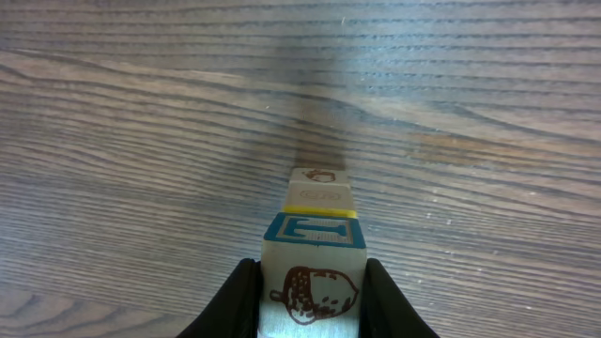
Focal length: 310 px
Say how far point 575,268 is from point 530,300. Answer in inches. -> Estimated: 1.3 in.
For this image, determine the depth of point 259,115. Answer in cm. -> Approximately 17.5 cm.
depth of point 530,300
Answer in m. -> I'd say 0.193 m.
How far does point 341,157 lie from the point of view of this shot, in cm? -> Approximately 17.8 cm.
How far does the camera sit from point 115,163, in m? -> 0.187 m or so.
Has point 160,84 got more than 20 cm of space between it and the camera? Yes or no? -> No.
